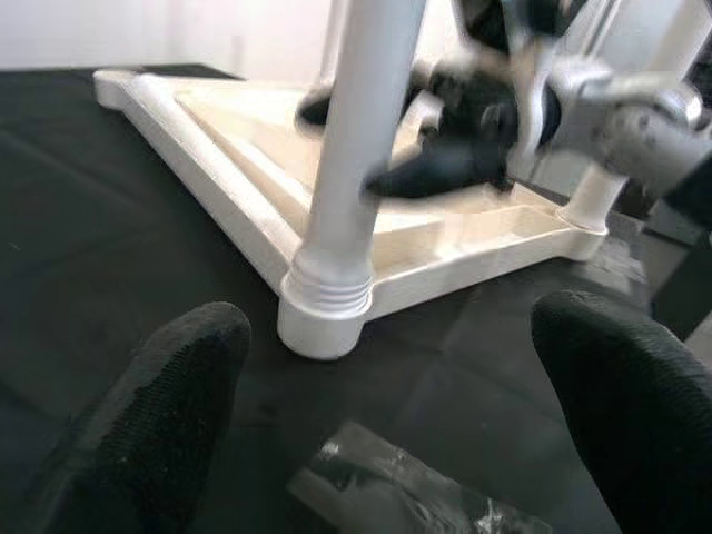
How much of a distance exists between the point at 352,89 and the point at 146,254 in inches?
8.16

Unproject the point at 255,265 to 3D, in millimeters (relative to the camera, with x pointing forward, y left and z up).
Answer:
(333, 76, 2)

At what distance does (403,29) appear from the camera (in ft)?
0.65

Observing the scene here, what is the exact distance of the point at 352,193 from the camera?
0.23 metres

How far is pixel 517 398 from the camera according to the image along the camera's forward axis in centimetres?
29.8

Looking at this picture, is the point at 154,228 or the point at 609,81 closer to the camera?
the point at 609,81

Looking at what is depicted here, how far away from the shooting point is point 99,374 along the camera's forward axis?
0.24 meters

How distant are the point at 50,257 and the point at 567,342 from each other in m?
0.33

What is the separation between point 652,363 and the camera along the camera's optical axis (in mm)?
68

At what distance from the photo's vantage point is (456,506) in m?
0.22

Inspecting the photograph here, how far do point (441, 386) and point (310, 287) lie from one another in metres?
0.11

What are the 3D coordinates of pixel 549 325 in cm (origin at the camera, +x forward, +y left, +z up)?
(9.5, -4.0, -1.2)

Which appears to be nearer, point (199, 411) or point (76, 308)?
point (199, 411)

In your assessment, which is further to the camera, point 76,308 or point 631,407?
point 76,308

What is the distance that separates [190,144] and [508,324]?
1.078 ft

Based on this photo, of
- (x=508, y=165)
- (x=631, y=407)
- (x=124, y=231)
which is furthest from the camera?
(x=124, y=231)

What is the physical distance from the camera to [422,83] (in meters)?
0.25

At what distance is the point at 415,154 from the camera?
0.22 m

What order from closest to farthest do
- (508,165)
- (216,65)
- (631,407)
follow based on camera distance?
(631,407) → (508,165) → (216,65)

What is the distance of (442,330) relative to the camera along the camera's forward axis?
34.1 cm

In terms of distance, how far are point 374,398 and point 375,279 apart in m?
0.08

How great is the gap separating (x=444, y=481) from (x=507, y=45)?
0.23 metres

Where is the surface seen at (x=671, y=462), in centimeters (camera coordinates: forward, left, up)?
(6.3, -4.4, -2.7)
